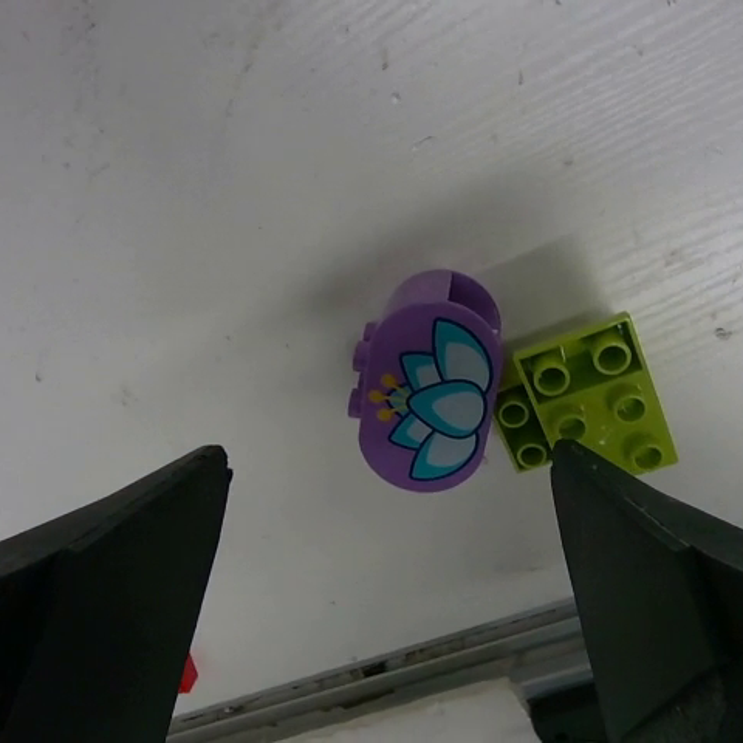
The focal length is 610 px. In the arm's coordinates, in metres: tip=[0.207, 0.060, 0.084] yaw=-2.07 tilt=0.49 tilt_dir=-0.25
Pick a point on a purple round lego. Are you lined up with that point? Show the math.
Purple round lego: at (426, 362)
Where the gripper would land: (406, 400)
Offset right in the image ≈ 0.006 m
Offset up in the image ≈ 0.012 m
Image right, in the arm's axes = (cos(yaw), sin(yaw)) = (cos(-2.07), sin(-2.07)) = (-0.479, -0.878)
Image up, in the arm's axes = (-sin(yaw), cos(yaw)) = (0.878, -0.479)
Move = offset right * image right + offset up * image up = 0.006 * (-0.479, -0.878) + 0.012 * (0.878, -0.479) = (0.008, -0.011) m
Target = tip + move = (0.207, 0.060) + (0.008, -0.011) = (0.215, 0.049) m
Length of the move = sqrt(0.008^2 + (-0.011)^2) = 0.014 m
Lined up (within 0.02 m)? 0.014 < 0.02, so yes
